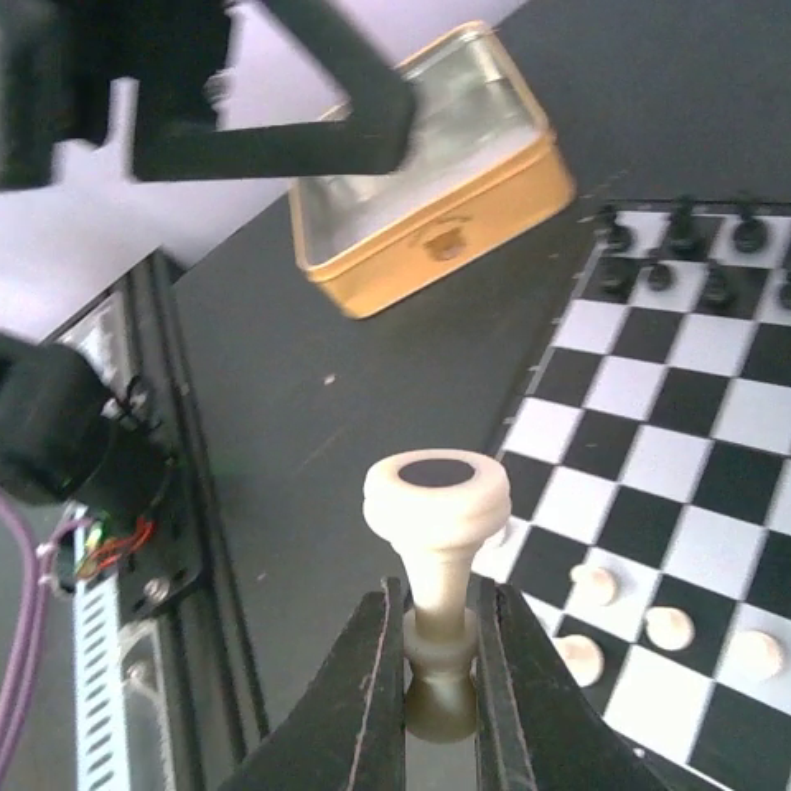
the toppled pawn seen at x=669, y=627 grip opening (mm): 17
